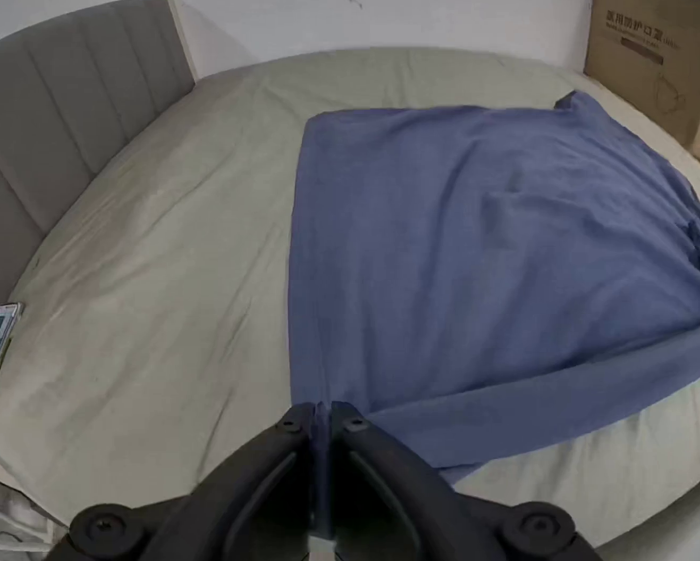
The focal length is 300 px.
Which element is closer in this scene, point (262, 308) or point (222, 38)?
point (262, 308)

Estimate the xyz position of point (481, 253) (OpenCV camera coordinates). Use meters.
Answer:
(0.100, -0.020, 0.215)

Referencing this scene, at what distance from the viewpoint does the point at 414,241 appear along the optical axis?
0.752ft

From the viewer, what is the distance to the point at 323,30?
2.509ft

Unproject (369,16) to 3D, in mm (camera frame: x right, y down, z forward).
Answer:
(86, -847, 733)

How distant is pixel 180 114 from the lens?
0.543 meters

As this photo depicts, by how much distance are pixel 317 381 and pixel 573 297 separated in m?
0.188

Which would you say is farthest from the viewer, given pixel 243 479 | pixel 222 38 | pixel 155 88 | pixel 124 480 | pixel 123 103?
pixel 222 38

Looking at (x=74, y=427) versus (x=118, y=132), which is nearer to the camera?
(x=74, y=427)

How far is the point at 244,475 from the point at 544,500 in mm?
166

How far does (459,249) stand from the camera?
21.9 cm

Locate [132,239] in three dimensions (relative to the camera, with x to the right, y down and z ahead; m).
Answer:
(-0.237, -0.046, 0.272)

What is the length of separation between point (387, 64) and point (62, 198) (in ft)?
2.463

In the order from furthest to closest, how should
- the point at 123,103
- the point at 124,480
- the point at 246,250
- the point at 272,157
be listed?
the point at 123,103 > the point at 272,157 > the point at 246,250 > the point at 124,480

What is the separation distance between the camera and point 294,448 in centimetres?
7.8

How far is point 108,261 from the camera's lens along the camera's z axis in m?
0.254

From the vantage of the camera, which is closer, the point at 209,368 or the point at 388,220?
the point at 209,368

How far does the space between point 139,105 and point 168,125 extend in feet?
0.516

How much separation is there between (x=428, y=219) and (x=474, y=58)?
2.659 feet

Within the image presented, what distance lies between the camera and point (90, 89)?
0.363m

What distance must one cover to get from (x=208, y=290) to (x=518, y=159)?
0.345m

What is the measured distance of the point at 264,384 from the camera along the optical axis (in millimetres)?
173

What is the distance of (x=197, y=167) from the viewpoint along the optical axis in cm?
35.4
